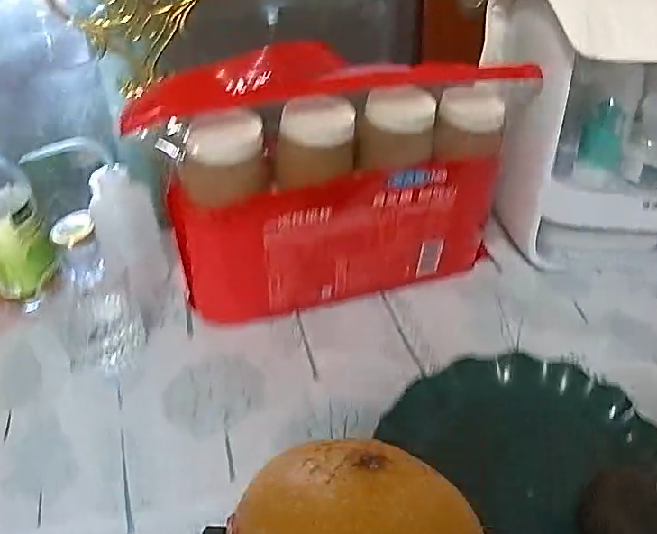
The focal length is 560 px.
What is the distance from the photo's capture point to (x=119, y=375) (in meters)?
0.46

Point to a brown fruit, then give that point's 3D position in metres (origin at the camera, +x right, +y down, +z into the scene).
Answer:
[623,515], at (0.190, 0.149, 0.292)

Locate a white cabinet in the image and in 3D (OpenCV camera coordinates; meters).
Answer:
(630, 151), at (0.288, -0.127, 0.479)

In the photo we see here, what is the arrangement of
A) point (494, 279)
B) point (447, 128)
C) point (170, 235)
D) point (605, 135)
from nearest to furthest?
point (447, 128), point (605, 135), point (494, 279), point (170, 235)

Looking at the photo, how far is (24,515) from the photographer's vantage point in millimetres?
349

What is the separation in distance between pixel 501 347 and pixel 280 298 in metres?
0.20

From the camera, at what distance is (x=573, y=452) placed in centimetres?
37.5

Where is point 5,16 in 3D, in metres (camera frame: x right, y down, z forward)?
(-0.326, -0.282, 0.466)

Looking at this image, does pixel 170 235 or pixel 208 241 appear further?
pixel 170 235

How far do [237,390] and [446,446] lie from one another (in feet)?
0.57

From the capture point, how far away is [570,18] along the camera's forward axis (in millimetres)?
389

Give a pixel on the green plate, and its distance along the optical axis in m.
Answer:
(493, 439), 0.386 m

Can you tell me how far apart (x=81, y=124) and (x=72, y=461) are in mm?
365

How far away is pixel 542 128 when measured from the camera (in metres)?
0.47

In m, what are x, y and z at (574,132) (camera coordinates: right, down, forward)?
(0.215, -0.131, 0.457)

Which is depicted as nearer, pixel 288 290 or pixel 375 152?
pixel 375 152

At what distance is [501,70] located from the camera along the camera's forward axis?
1.399 ft

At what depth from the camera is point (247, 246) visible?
1.413 ft

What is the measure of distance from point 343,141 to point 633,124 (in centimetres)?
28.5

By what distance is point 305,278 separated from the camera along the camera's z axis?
0.48m
